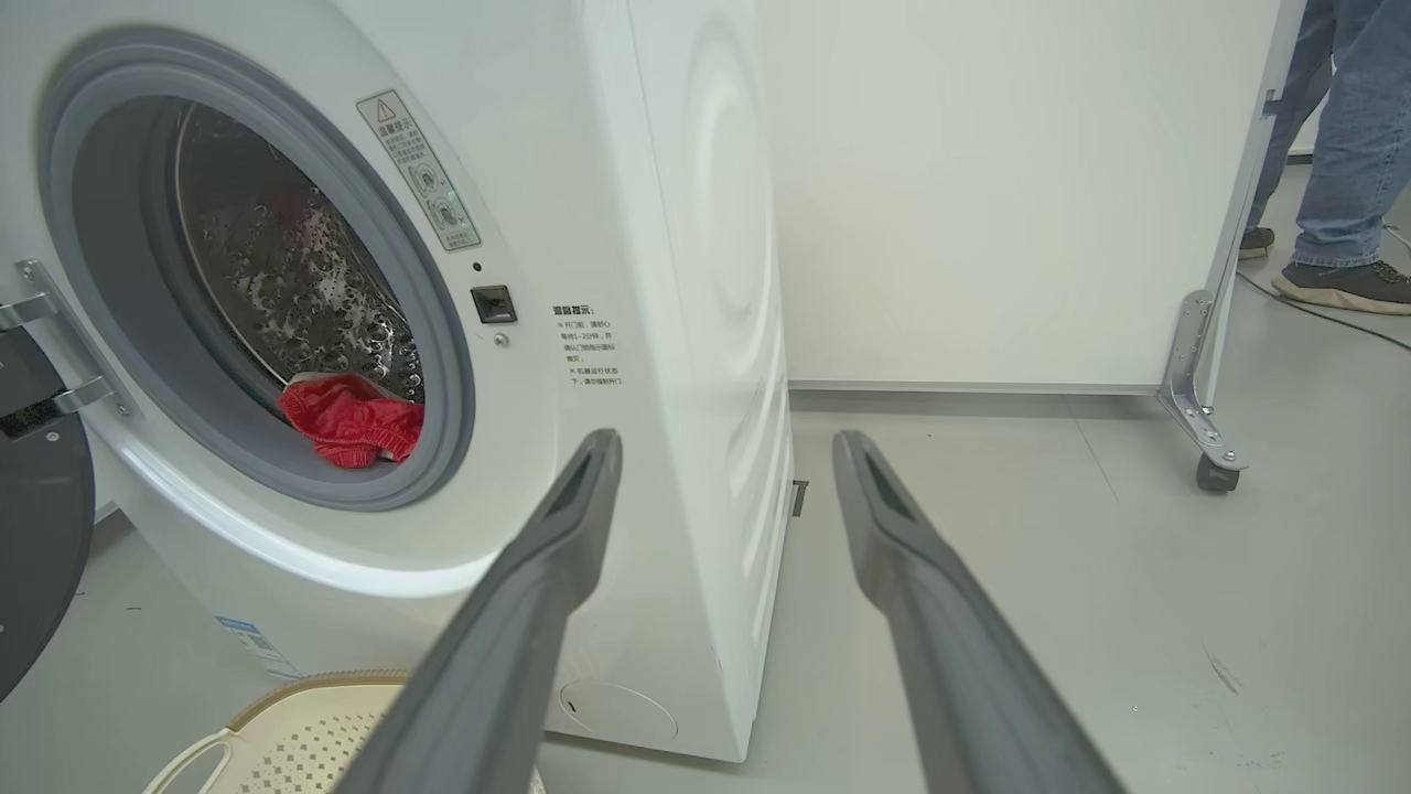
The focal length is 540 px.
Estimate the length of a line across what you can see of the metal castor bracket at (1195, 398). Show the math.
Physical span ≈ 25.5 cm
Endpoints: (1179, 315), (1214, 490)
Span in the image = √((1214 - 1179)² + (490 - 315)²) = 178 px
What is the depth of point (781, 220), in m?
0.819
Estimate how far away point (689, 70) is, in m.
0.322
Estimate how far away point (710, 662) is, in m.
0.410
